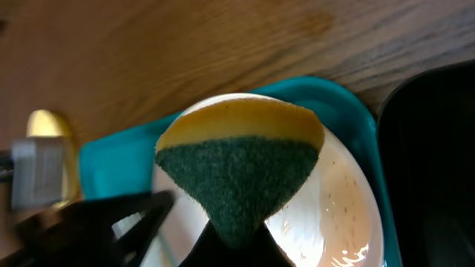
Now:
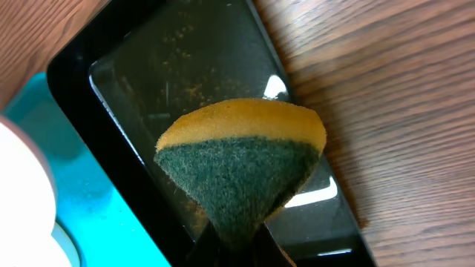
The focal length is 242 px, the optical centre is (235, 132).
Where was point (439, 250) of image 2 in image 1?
out of view
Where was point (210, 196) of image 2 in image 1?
on the gripper
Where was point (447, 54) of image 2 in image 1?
out of view
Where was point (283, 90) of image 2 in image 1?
out of view
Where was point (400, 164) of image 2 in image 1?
out of view
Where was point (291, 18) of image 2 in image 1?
out of view
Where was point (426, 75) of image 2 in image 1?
out of view
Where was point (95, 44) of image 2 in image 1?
out of view
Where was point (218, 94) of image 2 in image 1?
out of view
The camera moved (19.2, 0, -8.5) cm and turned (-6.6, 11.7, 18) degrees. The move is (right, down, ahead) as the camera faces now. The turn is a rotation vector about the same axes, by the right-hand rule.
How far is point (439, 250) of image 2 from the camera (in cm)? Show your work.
Match in image 1: out of view, so can't triangulate
Depth by eye ~ 18.9 cm
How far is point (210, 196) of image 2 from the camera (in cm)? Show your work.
Match in image 1: it moves with the camera, so can't triangulate
Depth by eye ~ 6.8 cm
